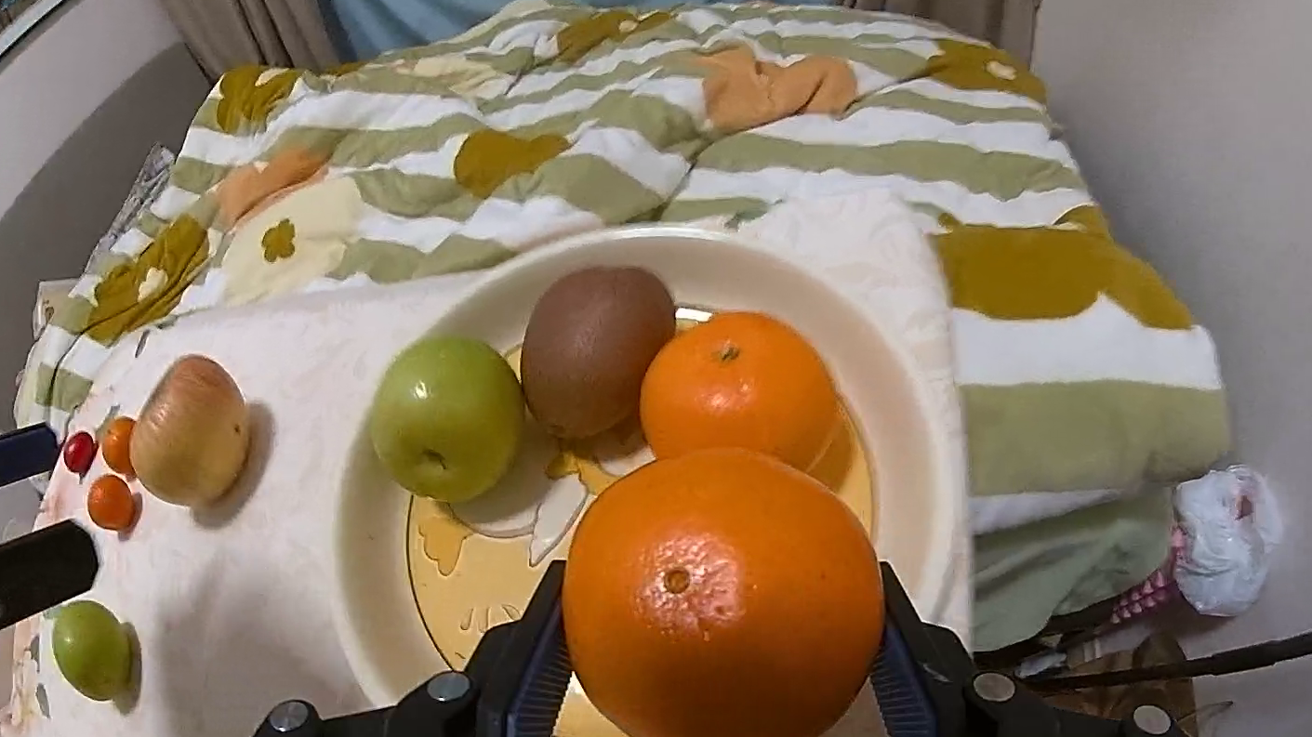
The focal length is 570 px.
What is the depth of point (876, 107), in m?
0.634
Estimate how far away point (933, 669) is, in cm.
7.8
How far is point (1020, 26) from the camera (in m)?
0.823
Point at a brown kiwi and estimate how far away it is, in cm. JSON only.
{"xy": [596, 348], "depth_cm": 17.2}
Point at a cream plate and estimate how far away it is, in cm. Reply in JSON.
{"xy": [379, 540], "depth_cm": 17.1}
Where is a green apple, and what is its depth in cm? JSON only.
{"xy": [448, 416], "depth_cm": 15.4}
